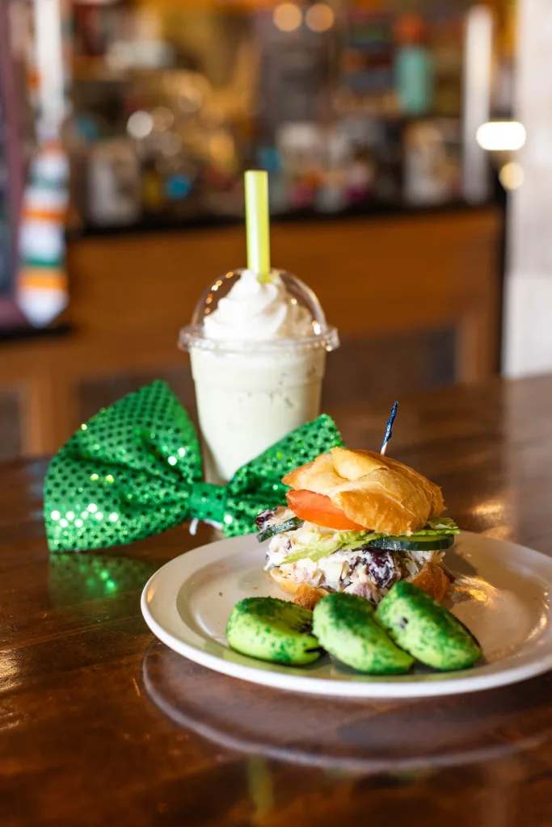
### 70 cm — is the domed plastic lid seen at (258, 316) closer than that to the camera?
No.

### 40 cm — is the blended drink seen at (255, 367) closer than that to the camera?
No.

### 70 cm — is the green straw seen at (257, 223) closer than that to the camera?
No.

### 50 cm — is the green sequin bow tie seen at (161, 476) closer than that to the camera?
No.

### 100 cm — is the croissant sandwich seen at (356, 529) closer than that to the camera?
Yes.

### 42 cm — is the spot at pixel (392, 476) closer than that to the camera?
No.

